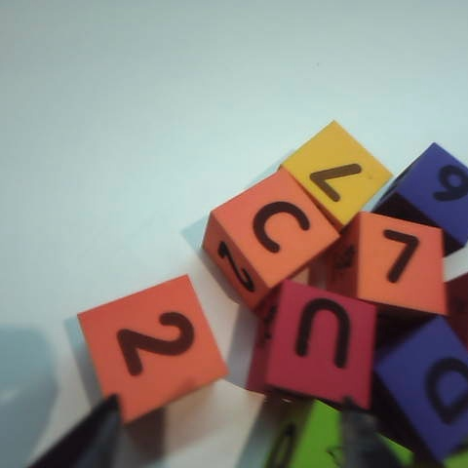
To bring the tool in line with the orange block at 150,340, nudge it left.
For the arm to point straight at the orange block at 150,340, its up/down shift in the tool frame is 55 mm down.
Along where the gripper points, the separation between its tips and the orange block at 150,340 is 82 mm.
